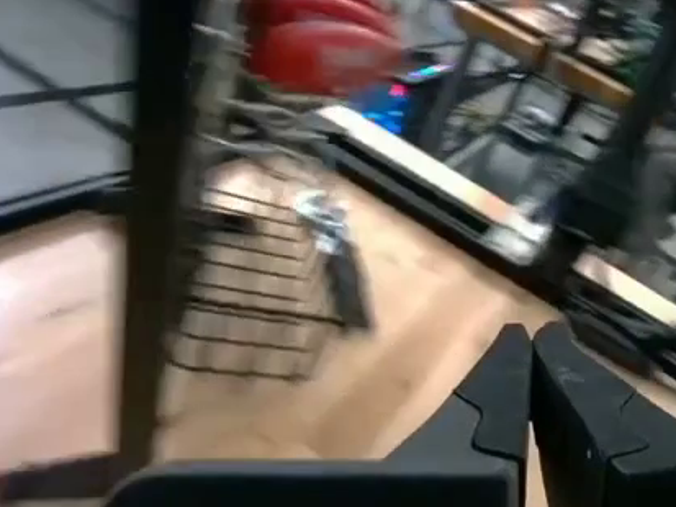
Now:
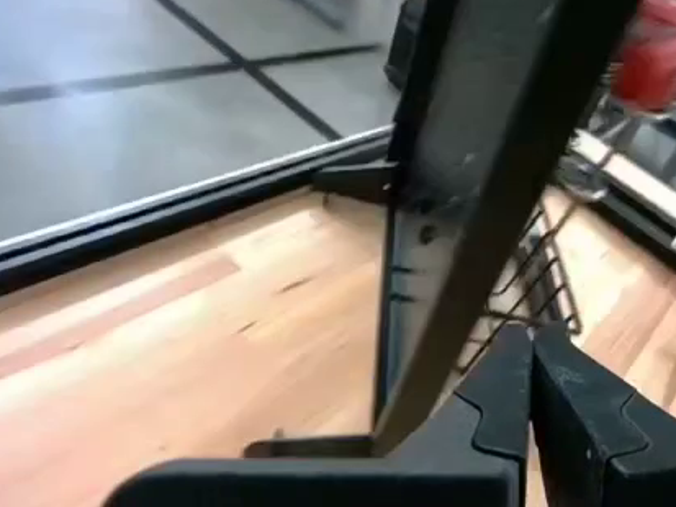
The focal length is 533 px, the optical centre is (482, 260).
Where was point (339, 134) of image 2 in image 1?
hidden
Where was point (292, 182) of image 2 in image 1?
[64, 205]
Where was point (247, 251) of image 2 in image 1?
[2, 279]
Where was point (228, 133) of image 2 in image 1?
[40, 170]
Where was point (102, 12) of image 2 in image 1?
out of view
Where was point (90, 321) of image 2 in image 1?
out of view
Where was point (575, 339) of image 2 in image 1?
[383, 337]
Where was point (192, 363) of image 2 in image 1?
out of view
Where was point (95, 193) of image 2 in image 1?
out of view
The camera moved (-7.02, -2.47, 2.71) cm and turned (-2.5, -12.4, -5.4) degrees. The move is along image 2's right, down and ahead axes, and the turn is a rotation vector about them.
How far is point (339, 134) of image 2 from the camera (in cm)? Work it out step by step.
In image 1: hidden, so can't triangulate
Estimated depth ≈ 195.7 cm
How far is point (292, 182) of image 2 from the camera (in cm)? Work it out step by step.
In image 1: (64, 205)
Lens distortion: too large to triangulate
Estimated depth ≈ 46.2 cm
